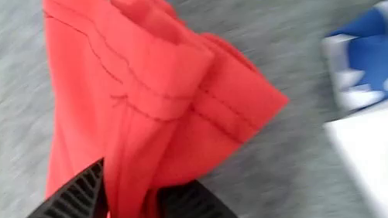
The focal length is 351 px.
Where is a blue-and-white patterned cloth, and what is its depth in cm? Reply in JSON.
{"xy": [370, 56], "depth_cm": 17.3}
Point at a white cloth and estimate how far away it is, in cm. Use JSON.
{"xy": [374, 155], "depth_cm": 16.8}
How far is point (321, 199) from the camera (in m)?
0.20
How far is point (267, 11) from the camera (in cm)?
19.4
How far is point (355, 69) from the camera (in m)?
0.18
